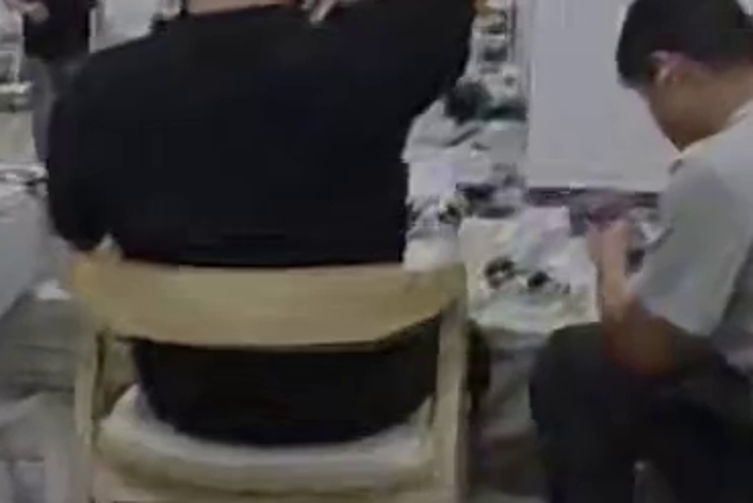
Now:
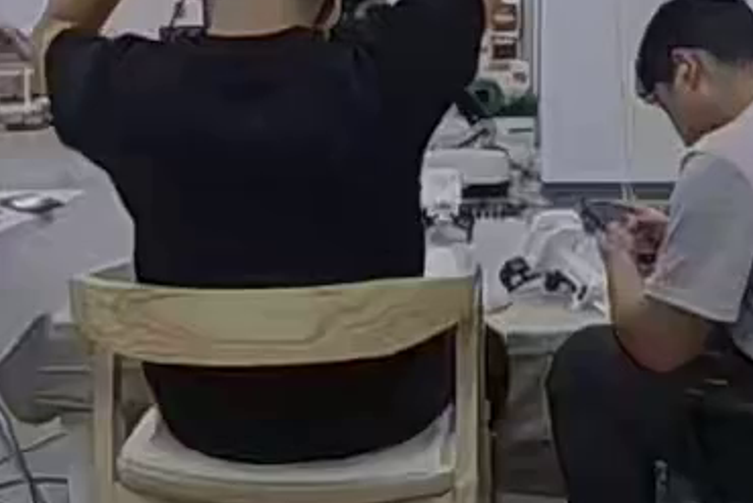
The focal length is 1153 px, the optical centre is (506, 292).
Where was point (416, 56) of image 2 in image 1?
[402, 50]
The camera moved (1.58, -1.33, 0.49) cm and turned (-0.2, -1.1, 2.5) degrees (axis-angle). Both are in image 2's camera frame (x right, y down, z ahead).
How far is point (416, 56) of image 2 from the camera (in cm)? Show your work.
In image 1: (402, 50)
Lens distortion: small
Corrected for the turn = (402, 50) rotated by (0.2, 1.1, -2.5) degrees = (414, 50)
Parallax in y = 50 - 56 = -6 px, too small to triangulate
Depth by eye ~ 131.4 cm
